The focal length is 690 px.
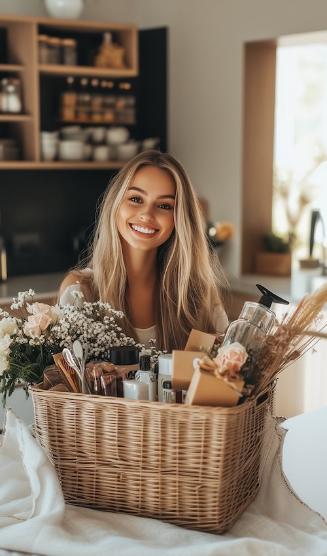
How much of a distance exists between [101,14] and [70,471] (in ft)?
11.7

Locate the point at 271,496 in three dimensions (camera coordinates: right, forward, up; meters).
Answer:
(0.19, 1.19, -0.38)

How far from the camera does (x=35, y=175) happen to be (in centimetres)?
409

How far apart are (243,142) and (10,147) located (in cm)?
128

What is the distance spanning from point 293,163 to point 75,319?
4.28m

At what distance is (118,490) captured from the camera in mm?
1074

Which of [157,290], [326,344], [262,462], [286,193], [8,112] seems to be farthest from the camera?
[286,193]

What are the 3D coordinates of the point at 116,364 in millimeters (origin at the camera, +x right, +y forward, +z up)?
(-79, 1165, -145)

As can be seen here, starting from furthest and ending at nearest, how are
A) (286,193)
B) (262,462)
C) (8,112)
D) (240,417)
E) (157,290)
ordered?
(286,193) → (8,112) → (157,290) → (262,462) → (240,417)

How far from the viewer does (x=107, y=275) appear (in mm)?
1812

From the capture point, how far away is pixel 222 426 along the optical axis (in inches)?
38.8

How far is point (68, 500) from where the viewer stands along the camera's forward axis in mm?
1119

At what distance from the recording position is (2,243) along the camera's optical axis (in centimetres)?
377

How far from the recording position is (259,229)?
405 centimetres

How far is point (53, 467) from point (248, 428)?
0.31 meters

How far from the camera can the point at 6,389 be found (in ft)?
4.01

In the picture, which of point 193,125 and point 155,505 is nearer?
point 155,505

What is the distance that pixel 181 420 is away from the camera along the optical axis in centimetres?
99

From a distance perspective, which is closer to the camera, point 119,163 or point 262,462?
point 262,462

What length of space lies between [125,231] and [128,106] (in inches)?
99.3

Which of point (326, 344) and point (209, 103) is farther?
point (209, 103)

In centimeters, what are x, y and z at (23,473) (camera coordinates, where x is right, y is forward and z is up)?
(-24, 120, -34)

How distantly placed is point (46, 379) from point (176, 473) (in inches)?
10.5
